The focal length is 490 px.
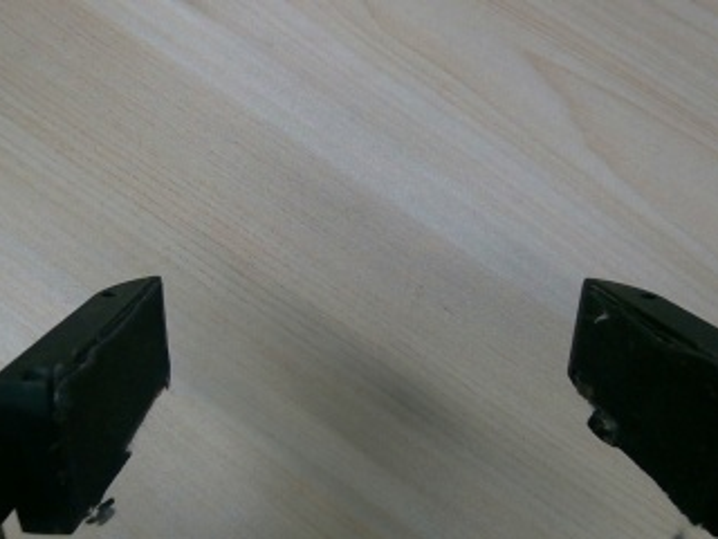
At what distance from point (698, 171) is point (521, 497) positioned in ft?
0.388

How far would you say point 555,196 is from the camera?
15.8 centimetres

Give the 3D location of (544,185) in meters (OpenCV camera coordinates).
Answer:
(0.058, -0.027, 0.158)

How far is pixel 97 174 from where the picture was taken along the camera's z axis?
0.467 feet

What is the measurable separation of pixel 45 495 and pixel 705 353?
9.0 cm

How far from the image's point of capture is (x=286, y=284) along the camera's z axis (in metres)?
0.143

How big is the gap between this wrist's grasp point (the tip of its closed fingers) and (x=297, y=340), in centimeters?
3.7

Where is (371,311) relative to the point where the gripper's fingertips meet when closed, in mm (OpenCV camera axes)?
(2, 6, 32)

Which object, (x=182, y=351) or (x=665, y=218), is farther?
(x=665, y=218)

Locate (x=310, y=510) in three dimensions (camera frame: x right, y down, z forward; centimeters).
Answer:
(-1.3, 6.6, 13.3)

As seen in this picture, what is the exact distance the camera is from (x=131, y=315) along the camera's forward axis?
0.250 ft

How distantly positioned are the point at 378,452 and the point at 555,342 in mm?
62

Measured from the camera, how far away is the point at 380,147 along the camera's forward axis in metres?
0.154

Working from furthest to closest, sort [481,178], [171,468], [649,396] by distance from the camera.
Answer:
1. [481,178]
2. [171,468]
3. [649,396]

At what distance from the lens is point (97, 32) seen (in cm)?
15.1

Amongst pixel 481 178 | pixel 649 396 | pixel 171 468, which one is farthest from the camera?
pixel 481 178

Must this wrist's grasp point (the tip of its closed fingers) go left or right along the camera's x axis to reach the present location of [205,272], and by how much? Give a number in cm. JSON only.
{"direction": "left", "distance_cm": 4.7}

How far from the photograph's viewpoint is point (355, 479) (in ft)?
0.445

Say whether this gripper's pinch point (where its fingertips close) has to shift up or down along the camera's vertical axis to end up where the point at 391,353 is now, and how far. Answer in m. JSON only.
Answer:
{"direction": "down", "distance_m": 0.018}

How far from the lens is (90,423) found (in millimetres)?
66

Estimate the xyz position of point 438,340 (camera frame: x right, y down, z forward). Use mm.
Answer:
(23, 21, 145)

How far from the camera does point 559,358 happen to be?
0.149 meters

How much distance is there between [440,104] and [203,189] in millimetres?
80

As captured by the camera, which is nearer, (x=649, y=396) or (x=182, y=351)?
(x=649, y=396)

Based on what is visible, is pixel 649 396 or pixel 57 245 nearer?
pixel 649 396

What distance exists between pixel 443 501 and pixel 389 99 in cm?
12.2

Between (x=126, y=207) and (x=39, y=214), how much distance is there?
0.026 metres
